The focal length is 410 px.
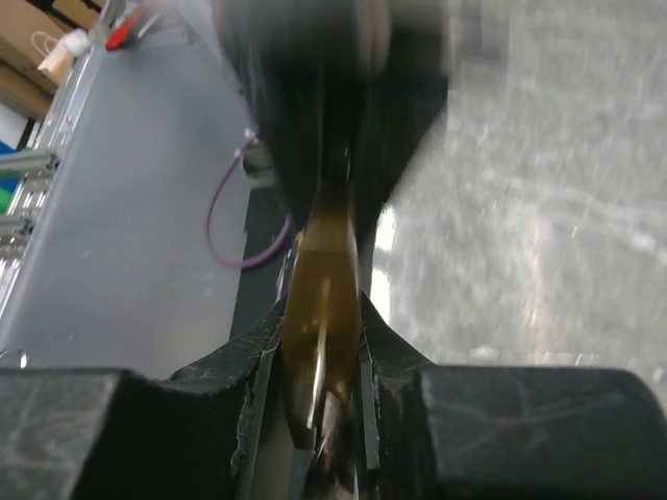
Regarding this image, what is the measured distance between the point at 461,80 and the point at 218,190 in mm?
345

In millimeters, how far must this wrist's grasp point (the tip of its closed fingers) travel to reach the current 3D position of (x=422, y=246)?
311

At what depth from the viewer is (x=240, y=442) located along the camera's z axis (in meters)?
0.068

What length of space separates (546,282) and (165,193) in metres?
0.499

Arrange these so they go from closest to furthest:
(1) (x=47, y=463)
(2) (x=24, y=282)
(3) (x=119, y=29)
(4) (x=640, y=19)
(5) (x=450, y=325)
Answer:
(1) (x=47, y=463) → (5) (x=450, y=325) → (4) (x=640, y=19) → (2) (x=24, y=282) → (3) (x=119, y=29)

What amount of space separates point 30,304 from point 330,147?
0.638 meters

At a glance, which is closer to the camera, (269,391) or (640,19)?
(269,391)

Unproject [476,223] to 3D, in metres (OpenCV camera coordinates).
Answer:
(0.145, -0.026, 0.436)

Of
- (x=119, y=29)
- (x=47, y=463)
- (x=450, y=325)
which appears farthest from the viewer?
(x=119, y=29)

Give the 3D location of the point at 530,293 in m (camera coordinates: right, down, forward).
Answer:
(0.184, 0.044, 0.395)

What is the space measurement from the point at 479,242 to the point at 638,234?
14.4 cm

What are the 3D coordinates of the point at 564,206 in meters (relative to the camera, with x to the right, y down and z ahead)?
(0.228, -0.042, 0.416)

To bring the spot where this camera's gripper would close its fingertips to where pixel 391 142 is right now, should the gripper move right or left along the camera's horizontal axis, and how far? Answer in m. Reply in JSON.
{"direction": "right", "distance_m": 0.020}

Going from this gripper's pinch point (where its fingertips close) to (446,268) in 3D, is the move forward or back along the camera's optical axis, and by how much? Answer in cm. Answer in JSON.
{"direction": "forward", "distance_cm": 27.9}

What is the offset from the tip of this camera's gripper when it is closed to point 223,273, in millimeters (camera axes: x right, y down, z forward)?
(-138, 13, 352)

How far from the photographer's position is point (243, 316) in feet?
1.539

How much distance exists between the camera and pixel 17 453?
0.099 ft

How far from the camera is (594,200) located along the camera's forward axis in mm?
410

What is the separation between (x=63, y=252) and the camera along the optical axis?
23.54 inches

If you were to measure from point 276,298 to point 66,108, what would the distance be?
0.585 metres

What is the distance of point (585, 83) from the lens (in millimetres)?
461

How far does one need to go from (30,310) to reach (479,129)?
650mm

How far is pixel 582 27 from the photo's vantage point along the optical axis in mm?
490

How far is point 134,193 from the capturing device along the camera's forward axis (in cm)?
60.0

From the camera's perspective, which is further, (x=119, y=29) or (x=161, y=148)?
(x=119, y=29)

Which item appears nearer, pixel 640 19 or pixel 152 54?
pixel 640 19

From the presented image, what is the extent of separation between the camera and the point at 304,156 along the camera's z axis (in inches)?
5.12
